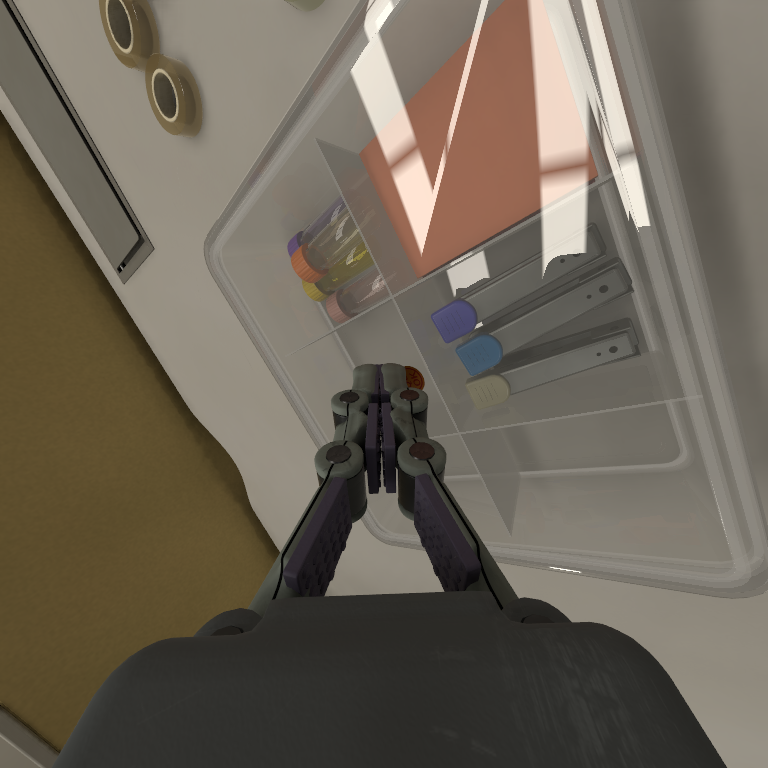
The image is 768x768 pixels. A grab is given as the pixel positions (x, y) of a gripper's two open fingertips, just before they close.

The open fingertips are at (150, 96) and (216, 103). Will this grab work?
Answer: Yes

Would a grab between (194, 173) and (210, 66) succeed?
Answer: No

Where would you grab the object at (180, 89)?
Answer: [[172, 51], [186, 142]]

